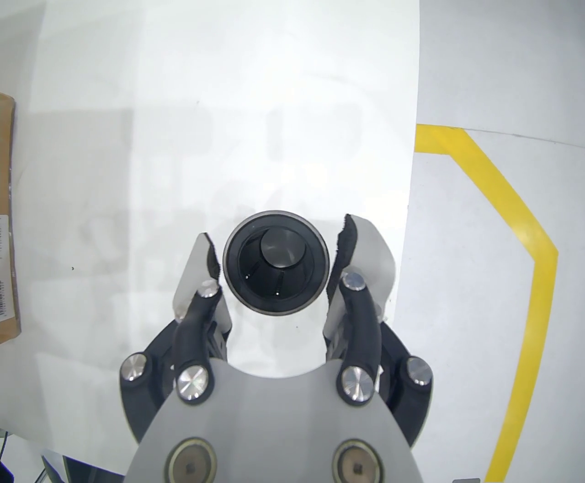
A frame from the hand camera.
Roughly how far is the surface at (425,136) from the surface at (288,251) in the actual scene, in millimeters?
822 millimetres.
Which is closer to where the photo was taken from, the surface at (75,340) or the surface at (427,57)?
The surface at (75,340).
Quick one: depth of the surface at (131,104), in millimeters?
173 millimetres.
Distance, the surface at (427,57) to the surface at (229,400), in millimeters?
1023 millimetres.
How far is the surface at (131,104) away from the surface at (75,340), in millimeters?
220 millimetres.
